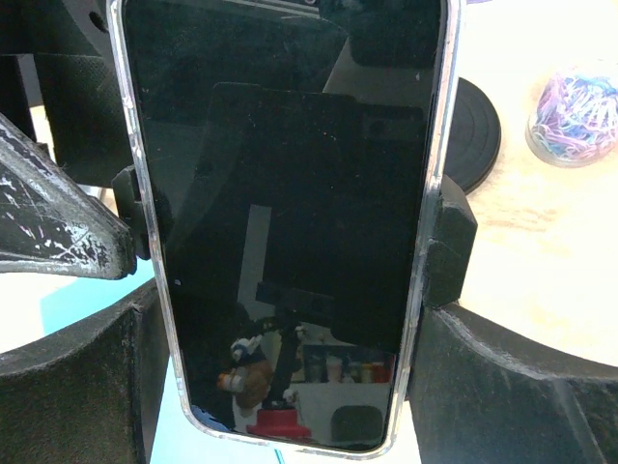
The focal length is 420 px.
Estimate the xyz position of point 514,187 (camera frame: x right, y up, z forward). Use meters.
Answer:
(0.151, 0.033, 0.315)

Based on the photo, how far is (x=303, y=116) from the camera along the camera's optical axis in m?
0.096

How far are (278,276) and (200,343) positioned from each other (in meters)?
0.035

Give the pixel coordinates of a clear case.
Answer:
(289, 193)

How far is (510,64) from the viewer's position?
344 mm

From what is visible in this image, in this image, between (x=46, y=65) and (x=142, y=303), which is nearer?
(x=142, y=303)

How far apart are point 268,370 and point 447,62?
0.318 ft

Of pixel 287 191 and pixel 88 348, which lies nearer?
pixel 88 348

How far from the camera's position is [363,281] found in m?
0.113

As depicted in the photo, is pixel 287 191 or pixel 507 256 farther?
pixel 507 256

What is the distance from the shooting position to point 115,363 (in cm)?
9.0

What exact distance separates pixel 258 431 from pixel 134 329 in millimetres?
64

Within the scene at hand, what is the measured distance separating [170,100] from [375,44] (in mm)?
47

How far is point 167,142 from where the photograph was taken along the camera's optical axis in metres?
0.100

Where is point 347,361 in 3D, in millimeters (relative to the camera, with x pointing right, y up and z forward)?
(11, -39, 125)

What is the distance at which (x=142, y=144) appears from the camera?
0.331ft

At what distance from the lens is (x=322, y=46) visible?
0.090 meters

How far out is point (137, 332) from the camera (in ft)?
0.335

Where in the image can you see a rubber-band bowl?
(588, 104)
